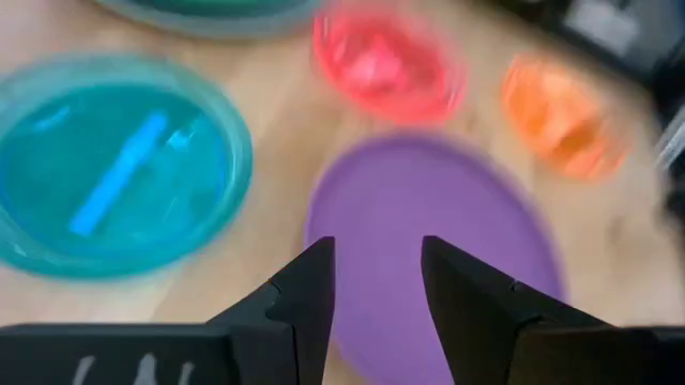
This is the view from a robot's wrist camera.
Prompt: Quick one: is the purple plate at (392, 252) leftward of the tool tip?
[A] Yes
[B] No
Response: [B]

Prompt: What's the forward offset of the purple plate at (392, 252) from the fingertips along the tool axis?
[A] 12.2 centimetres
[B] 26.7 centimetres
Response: [A]

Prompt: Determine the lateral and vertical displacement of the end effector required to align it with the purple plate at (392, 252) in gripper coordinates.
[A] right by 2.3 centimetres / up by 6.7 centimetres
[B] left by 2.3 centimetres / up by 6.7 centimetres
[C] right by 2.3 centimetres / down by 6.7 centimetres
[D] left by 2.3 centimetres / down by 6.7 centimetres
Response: [C]

